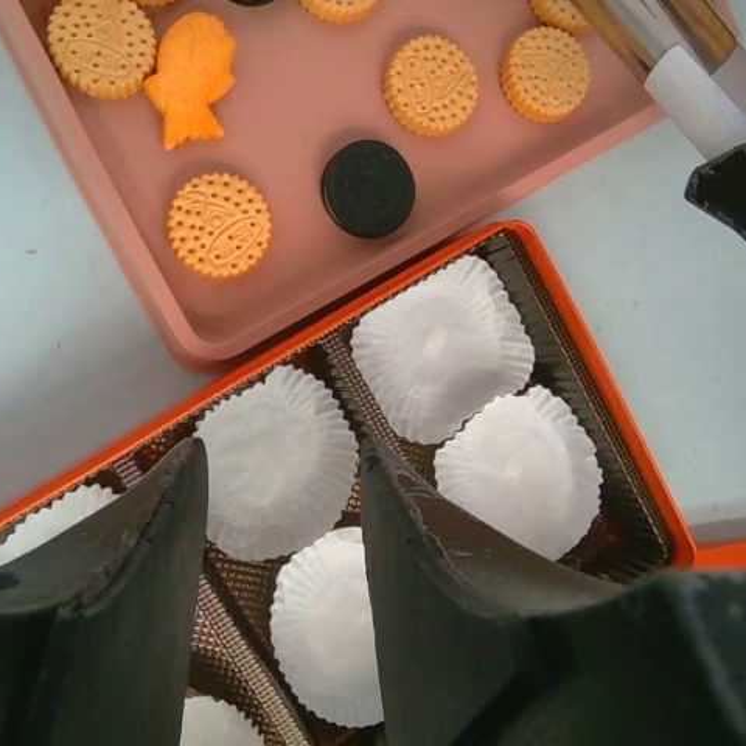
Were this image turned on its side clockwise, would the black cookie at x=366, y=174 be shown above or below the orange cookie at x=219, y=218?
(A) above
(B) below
(B) below
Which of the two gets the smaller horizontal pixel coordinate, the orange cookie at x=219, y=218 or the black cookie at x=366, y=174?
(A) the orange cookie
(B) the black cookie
(A) the orange cookie
